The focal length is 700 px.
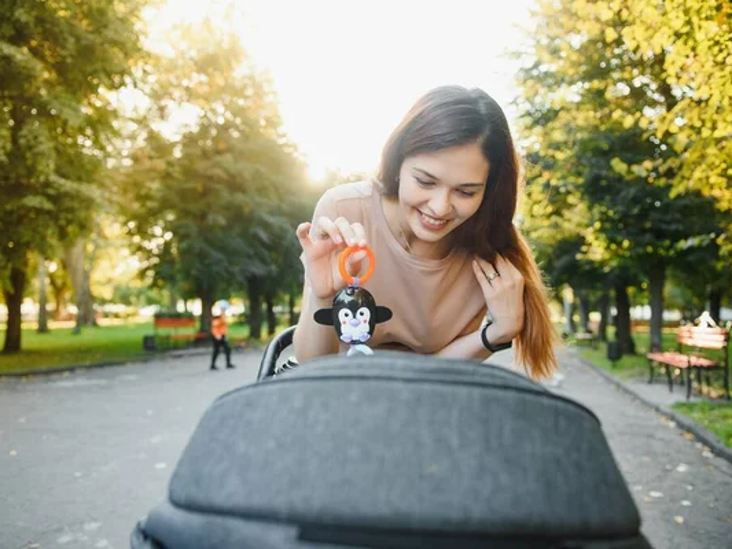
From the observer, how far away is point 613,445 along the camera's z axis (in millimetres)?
8114

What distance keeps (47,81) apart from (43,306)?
92.2 feet

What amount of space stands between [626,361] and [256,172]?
1601 cm

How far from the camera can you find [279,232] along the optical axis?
29293 mm

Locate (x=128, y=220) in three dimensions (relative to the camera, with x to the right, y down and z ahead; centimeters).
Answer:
(-941, -215, 2743)

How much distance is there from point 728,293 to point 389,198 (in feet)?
112

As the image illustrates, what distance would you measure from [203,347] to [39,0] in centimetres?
1487

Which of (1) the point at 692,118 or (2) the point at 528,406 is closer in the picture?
(2) the point at 528,406

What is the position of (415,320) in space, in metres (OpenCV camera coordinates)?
(0.18, 0.17, 2.59)

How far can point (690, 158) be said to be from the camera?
7962 millimetres

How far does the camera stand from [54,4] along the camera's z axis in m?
16.2

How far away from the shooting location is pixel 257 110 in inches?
1159

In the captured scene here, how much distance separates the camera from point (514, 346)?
8.92 feet

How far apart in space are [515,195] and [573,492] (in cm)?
166

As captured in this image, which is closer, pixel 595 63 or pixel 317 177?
pixel 595 63

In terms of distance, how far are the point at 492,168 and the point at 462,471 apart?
1581 mm

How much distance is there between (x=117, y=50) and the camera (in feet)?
58.5

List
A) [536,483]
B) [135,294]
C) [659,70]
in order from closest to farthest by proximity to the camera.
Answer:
[536,483]
[659,70]
[135,294]

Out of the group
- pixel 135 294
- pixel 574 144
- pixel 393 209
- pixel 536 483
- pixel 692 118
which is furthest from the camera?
pixel 135 294

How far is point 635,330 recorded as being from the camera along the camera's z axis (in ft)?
185

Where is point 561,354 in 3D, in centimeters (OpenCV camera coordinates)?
(738, 304, 2646)

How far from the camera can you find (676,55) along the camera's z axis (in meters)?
7.49

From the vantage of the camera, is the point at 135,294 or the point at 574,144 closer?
the point at 574,144
